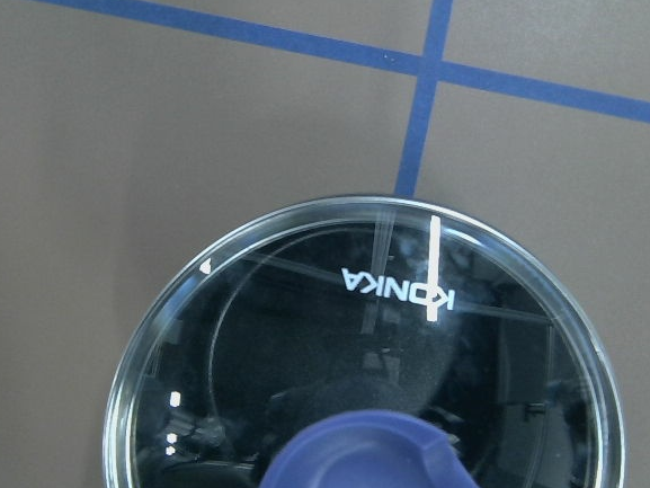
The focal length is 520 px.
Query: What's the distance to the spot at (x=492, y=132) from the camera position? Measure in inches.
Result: It's about 10.2 in away.
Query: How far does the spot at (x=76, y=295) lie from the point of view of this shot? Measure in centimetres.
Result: The spot at (x=76, y=295) sits about 26.5 cm away.
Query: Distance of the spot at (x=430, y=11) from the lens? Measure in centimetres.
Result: Roughly 25.7 cm from the viewpoint.
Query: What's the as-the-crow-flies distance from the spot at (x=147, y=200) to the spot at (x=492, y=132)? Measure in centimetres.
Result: Looks like 17.5 cm.
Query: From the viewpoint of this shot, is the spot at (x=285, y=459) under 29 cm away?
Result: Yes.
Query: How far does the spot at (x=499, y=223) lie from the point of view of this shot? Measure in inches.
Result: I'd estimate 10.2 in.
